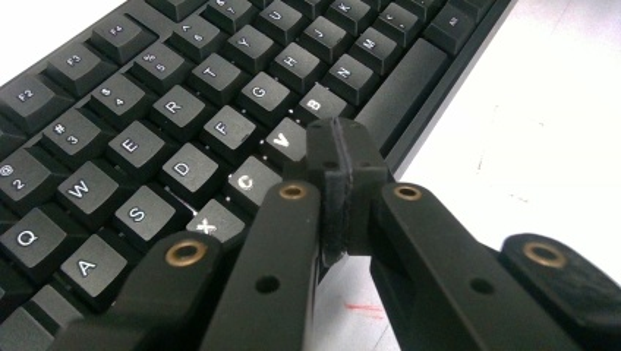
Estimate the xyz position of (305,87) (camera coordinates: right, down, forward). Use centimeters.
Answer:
(-0.2, -3.4, 12.0)

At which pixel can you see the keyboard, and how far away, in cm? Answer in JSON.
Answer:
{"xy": [148, 110], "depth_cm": 11.2}

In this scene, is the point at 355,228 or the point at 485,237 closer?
the point at 355,228

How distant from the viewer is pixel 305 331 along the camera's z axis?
4.8 cm

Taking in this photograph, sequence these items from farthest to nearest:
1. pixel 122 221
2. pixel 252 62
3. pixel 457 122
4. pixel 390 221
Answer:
pixel 457 122 > pixel 252 62 > pixel 122 221 > pixel 390 221

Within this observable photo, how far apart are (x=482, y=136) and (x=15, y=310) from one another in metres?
0.172

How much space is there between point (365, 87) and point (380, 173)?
5.2 centimetres

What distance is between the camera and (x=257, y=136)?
0.110m

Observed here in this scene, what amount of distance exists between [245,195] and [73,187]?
5.1 cm

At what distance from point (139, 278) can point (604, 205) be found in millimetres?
170

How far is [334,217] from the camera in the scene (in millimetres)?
86

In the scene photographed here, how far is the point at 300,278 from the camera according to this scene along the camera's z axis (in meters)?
0.055

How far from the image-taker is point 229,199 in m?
0.103

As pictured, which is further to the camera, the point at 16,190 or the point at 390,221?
the point at 16,190

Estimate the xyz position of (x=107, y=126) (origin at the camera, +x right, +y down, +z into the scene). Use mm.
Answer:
(-69, -17, 108)

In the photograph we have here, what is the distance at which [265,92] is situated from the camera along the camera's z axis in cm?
11.4

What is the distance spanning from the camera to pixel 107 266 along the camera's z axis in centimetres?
8.9

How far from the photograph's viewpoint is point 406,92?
0.402 feet
